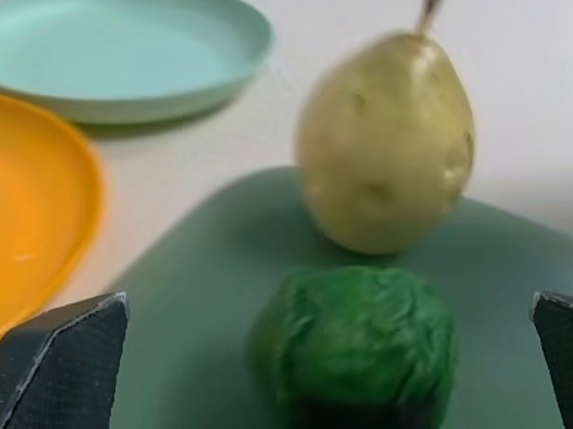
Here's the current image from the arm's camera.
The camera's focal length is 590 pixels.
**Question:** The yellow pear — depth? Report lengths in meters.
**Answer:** 0.202

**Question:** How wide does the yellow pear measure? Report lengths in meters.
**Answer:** 0.072

